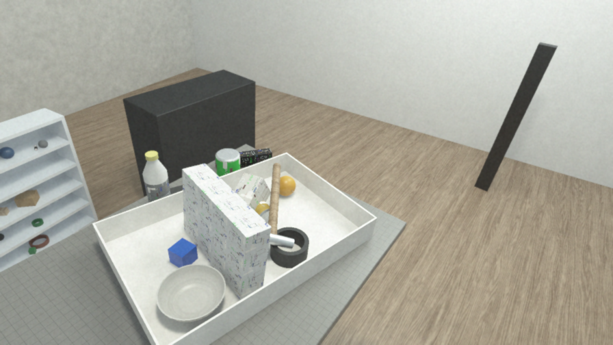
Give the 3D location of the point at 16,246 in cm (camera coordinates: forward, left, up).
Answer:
(184.2, 151.5, -38.4)

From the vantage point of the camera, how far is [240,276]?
76.1 cm

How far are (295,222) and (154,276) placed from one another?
1.288 feet

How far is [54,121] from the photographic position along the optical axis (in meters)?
1.809

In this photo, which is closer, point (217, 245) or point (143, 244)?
point (217, 245)

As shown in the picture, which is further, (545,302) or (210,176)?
(545,302)

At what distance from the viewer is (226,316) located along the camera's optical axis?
707 mm

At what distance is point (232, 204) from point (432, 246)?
6.217ft

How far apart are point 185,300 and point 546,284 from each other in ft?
7.388

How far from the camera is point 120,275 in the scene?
2.436 feet

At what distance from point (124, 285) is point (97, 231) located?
18.7cm

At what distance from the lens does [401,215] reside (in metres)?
2.569

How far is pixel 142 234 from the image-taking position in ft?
3.074

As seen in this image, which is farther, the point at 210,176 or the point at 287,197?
the point at 287,197

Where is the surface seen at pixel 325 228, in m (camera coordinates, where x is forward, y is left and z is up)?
(1.020, -0.054, -0.161)

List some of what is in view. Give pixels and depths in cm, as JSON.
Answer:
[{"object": "can", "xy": [227, 161], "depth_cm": 107.0}, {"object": "bottle", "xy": [155, 178], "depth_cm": 92.3}, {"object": "bowl", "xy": [191, 292], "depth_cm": 80.2}]

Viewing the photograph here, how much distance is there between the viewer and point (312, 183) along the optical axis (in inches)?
44.77

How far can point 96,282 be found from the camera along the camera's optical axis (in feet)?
2.656
